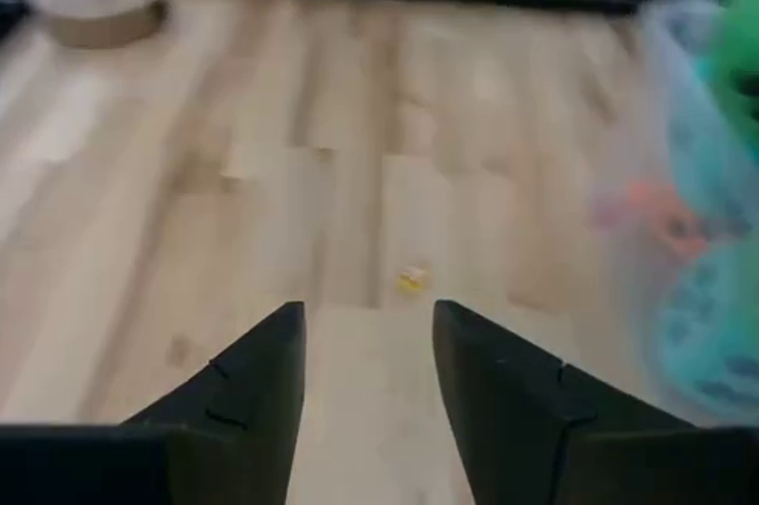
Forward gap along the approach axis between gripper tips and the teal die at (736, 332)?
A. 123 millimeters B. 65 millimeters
A.
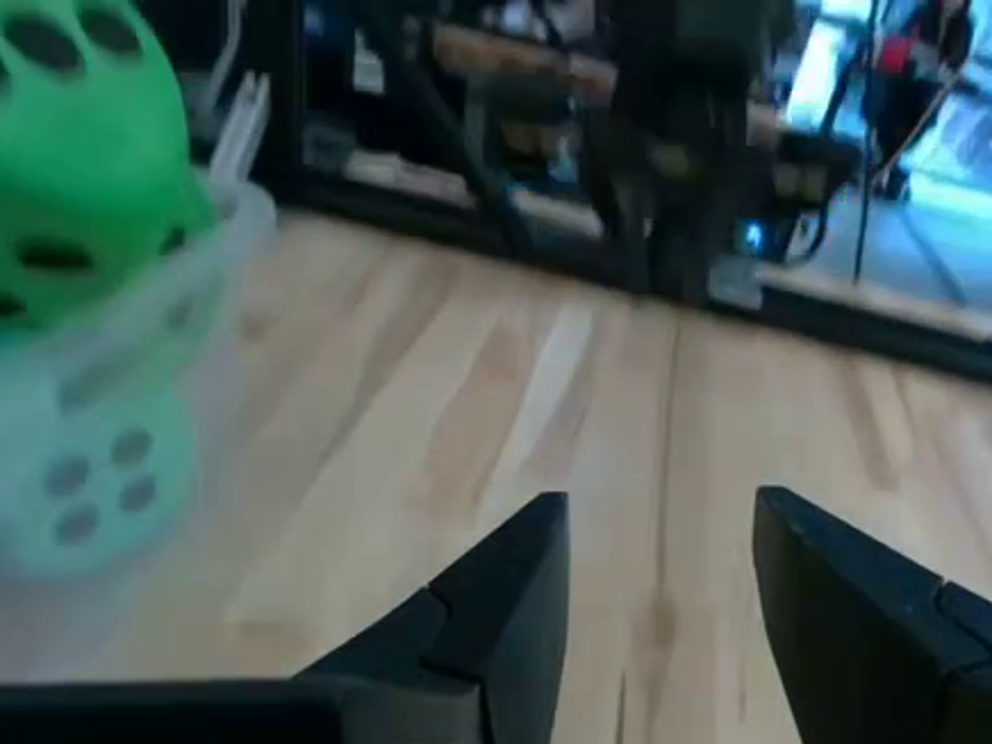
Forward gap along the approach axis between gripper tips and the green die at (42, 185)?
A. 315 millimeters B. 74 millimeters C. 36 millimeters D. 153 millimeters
B.
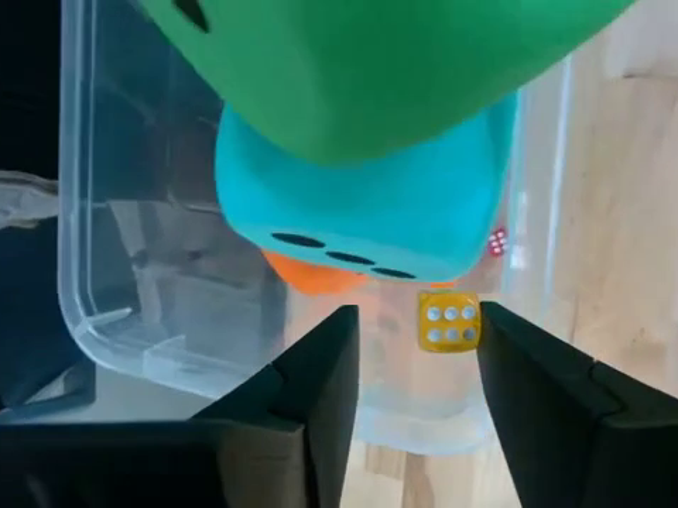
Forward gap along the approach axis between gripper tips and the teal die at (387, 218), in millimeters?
22 millimeters.
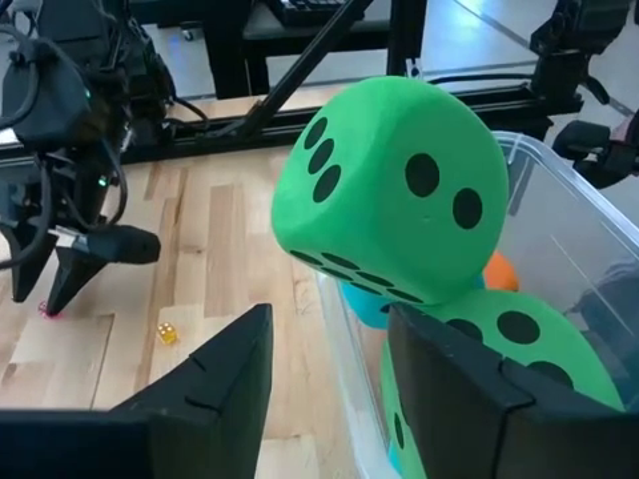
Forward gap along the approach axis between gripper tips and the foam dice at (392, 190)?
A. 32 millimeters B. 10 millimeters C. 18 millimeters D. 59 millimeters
D.
